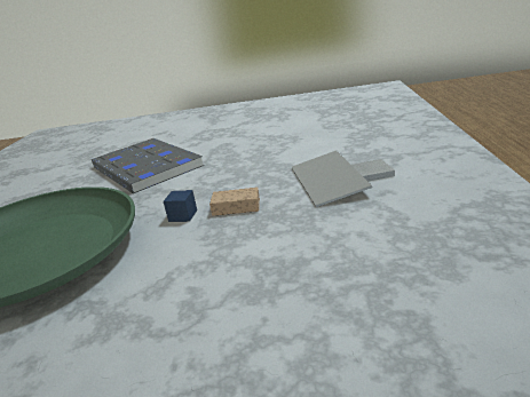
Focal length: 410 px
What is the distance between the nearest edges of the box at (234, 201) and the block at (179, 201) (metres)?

0.023

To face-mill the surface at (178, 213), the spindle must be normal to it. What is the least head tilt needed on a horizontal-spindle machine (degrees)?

0

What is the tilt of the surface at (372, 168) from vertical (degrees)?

88

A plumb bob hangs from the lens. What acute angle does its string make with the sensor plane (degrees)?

26

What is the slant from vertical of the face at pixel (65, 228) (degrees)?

90

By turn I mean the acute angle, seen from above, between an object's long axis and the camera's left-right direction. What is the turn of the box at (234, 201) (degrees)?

1

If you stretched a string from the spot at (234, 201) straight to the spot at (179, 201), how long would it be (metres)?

0.068

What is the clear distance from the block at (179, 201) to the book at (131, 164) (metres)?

0.111

